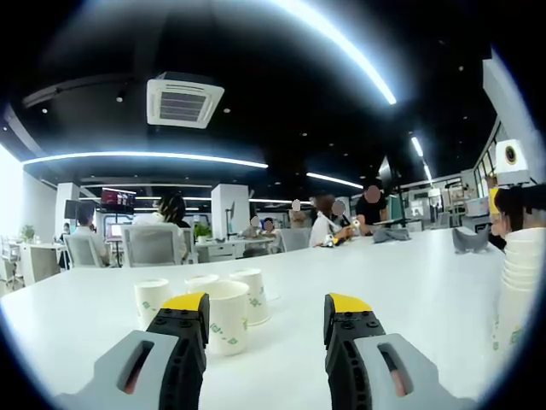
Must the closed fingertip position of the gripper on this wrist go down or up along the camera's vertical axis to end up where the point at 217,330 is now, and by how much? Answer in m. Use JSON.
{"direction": "down", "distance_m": 0.071}

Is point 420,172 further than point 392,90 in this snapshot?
Yes

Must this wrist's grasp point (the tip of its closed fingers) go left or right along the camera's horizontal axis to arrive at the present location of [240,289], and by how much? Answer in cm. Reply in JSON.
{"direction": "left", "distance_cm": 3.4}

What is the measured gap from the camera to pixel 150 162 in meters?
3.67

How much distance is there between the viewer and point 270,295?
387 mm

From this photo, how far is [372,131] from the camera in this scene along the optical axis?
2.89m

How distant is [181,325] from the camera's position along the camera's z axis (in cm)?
6.9

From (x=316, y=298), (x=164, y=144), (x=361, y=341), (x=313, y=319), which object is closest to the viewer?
(x=361, y=341)

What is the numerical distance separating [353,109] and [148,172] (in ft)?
16.86

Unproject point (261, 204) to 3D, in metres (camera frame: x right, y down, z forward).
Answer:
(-0.281, -0.298, 5.588)

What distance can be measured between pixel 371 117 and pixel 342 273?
10.196 ft

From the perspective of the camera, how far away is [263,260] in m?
0.90

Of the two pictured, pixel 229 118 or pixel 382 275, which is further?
pixel 229 118

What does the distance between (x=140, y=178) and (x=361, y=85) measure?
5.95 meters

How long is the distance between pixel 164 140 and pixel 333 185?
5.16 meters

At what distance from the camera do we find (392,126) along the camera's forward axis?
8.561 feet

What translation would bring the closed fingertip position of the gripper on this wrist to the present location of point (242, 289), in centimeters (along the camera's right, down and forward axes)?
(-3.0, 3.9, 7.5)

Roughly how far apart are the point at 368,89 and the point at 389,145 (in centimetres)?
203.6

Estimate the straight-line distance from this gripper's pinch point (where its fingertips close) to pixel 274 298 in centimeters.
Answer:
27.1

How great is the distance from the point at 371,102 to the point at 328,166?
2576 millimetres

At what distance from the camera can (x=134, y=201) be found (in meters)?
2.21

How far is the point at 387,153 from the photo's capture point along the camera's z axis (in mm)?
3645

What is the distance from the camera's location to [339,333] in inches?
2.18

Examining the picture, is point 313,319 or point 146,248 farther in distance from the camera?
point 146,248

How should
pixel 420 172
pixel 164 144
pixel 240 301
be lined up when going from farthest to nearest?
1. pixel 420 172
2. pixel 164 144
3. pixel 240 301

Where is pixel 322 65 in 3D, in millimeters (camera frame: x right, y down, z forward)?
(608, -1755, 1530)

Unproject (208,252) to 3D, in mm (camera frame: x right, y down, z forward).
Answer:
(-917, 564, 2531)
